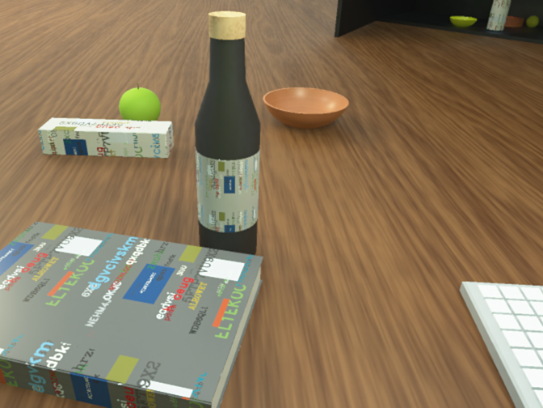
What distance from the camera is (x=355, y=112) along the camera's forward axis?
894 millimetres

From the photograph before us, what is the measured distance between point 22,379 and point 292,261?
0.850 ft

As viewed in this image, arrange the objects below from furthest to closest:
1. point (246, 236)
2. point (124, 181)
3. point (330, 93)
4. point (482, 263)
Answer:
point (330, 93) > point (124, 181) > point (482, 263) > point (246, 236)

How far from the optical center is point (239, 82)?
399mm

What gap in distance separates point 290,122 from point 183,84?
346 millimetres

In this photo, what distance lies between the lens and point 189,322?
14.21 inches

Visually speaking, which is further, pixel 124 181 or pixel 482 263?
pixel 124 181

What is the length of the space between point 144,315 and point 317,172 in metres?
0.36

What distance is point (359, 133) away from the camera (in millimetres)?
801

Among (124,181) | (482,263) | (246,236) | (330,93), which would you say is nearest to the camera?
(246,236)

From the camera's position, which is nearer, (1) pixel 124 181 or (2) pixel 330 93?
(1) pixel 124 181

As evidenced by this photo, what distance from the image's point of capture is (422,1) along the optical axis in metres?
2.03

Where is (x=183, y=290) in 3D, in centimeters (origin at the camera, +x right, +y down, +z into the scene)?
(-7.3, 7.2, 39.3)

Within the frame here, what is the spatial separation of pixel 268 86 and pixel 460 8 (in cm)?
130.9

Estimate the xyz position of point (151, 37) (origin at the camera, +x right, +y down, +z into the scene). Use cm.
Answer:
(-37.2, -51.4, 145.1)

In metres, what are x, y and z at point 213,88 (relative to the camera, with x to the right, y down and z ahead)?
(-0.049, -0.097, 0.399)

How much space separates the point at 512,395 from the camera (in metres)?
0.35

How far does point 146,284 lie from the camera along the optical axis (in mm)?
397

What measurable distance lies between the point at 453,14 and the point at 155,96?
163.3cm

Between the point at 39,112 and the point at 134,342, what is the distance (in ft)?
2.12

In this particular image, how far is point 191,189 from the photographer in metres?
0.61

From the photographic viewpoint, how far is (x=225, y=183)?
0.42 metres
